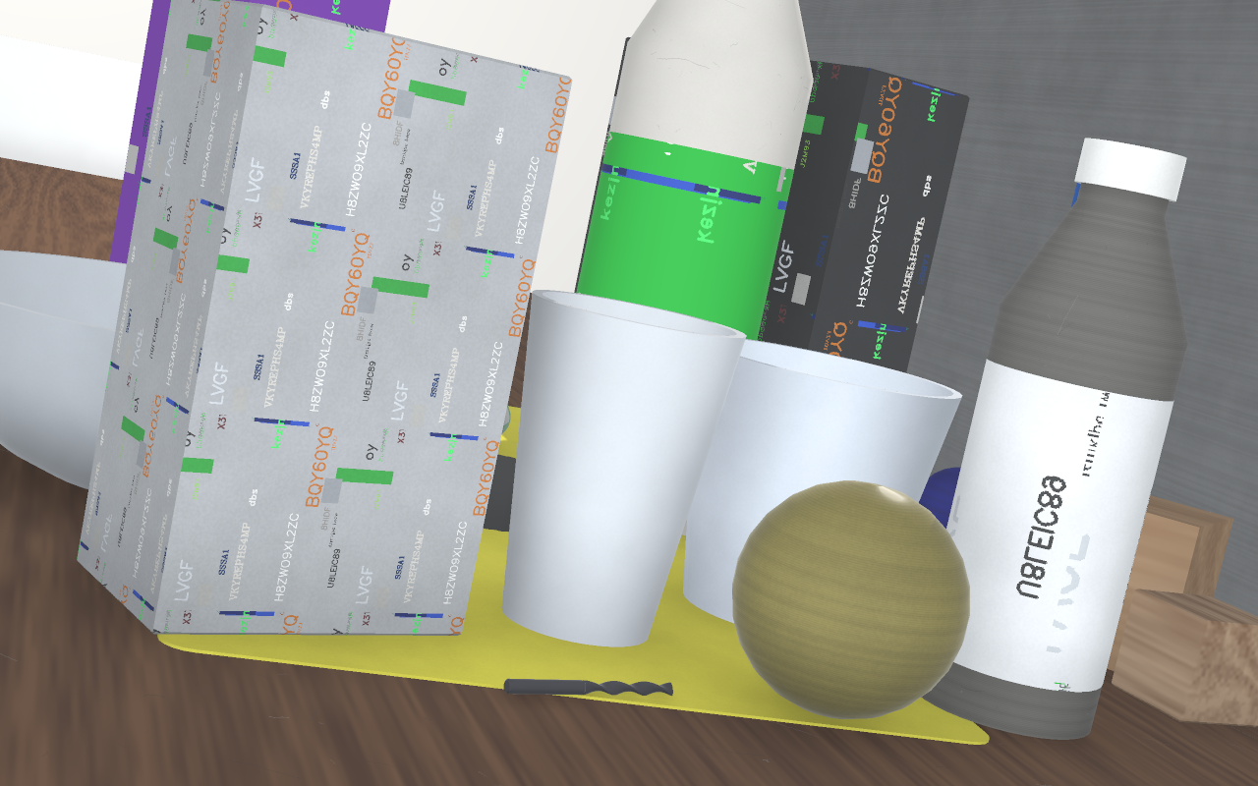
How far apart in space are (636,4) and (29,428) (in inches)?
149.39

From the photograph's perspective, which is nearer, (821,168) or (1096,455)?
(1096,455)

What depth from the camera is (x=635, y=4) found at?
4.205 m

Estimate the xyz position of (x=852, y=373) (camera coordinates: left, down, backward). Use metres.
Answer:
(-0.081, -0.007, -0.632)

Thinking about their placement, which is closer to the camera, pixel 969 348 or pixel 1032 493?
pixel 1032 493

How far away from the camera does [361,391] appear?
461mm

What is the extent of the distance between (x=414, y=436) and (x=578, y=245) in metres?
3.815

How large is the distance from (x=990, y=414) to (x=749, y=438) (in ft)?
0.263

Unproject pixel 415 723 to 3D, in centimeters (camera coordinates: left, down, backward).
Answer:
(5.1, 8.0, -42.1)

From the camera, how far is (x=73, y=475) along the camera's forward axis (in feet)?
1.825

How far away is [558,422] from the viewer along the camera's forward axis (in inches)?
19.90

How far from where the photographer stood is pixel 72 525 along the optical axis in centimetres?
53.1

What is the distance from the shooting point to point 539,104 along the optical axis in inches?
18.59

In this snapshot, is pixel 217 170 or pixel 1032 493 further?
pixel 1032 493

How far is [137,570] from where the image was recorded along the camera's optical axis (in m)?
0.455

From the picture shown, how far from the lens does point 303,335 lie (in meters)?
0.448

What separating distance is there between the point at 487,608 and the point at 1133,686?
0.224 meters
